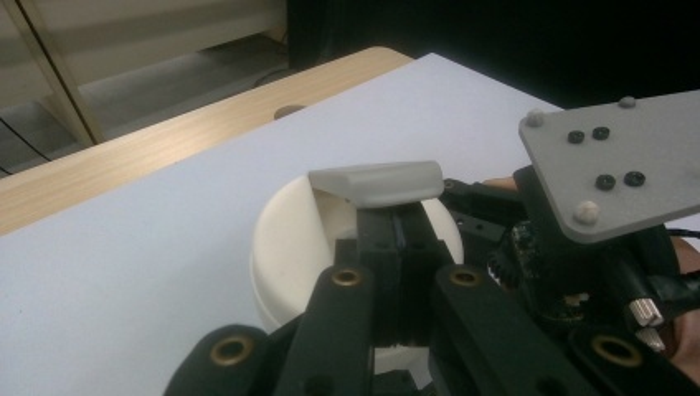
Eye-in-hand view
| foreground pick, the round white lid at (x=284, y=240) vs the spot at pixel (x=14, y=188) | the round white lid at (x=284, y=240) |
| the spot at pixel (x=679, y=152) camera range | 9.6 cm |
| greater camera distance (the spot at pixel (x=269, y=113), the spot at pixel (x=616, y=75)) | the spot at pixel (x=616, y=75) |
